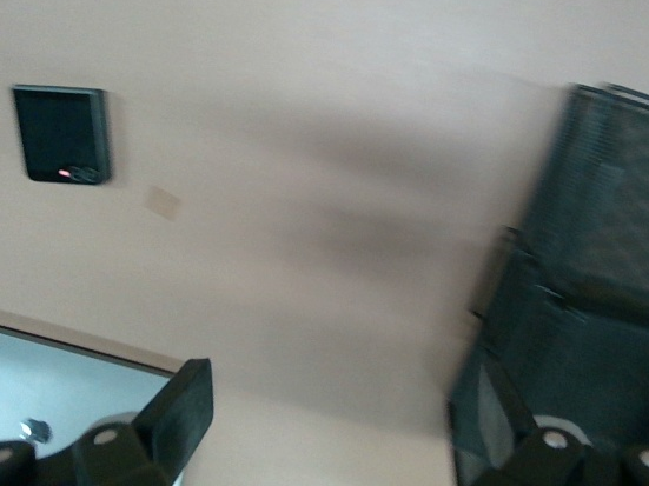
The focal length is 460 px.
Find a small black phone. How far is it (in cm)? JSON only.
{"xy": [61, 120], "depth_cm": 39.2}
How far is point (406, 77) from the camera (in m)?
0.381
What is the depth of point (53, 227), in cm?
42.9
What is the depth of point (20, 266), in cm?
44.1
